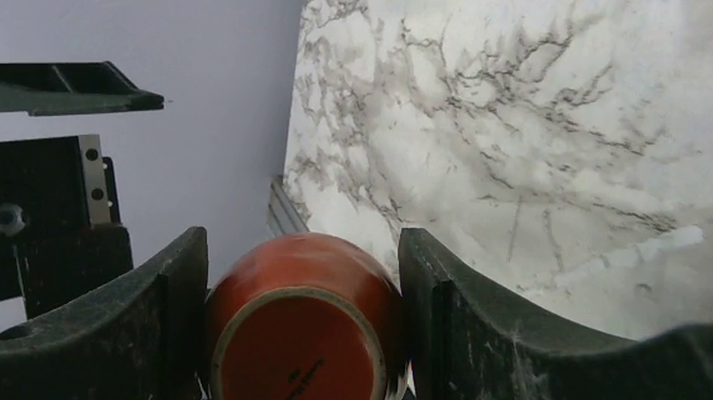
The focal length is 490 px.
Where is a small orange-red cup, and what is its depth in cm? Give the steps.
Location: (304, 368)
Edges: (205, 346), (406, 354)
Span in pixels = √((406 − 205)² + (354 − 346)²) = 201 px
Actual span ≈ 4.8 cm
Distance from the camera = focal length × actual span / span in pixels = 490 × 4.8 / 201 = 11.7 cm
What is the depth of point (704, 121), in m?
0.147
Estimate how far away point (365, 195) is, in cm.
38.0
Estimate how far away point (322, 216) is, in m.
0.475
